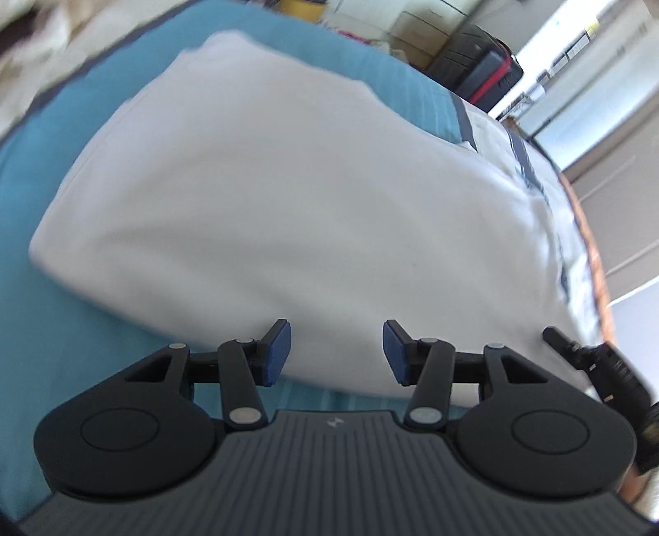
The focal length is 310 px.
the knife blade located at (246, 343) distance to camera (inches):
no knife blade in this image
pixel of the folded white garment:
(297, 198)
